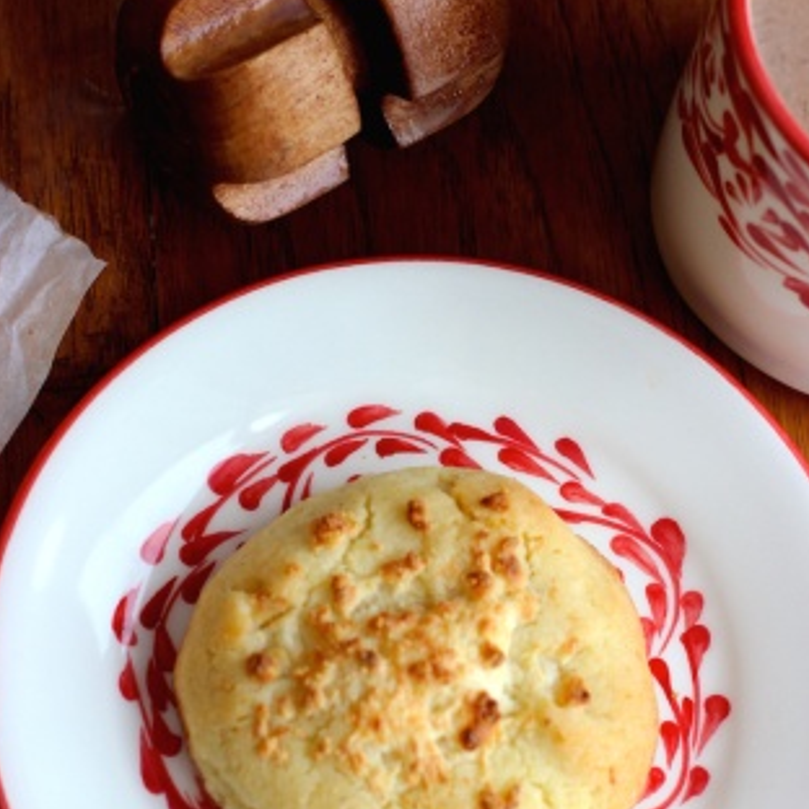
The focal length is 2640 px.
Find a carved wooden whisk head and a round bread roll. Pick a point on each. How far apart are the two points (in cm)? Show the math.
Carved wooden whisk head: at (315, 37), depth ~ 52.7 cm
Round bread roll: at (421, 701), depth ~ 51.5 cm
Offset in the image plane ~ 13.3 cm
Depth offset = 52.7 - 51.5 = 1.2 cm
Distance = sqrt(offset in the image plane**2 + depth offset**2) = sqrt(13.3**2 + 1.2**2) = 13.4 cm
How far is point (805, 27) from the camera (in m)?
0.516
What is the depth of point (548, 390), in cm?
55.8
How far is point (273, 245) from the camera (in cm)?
57.8
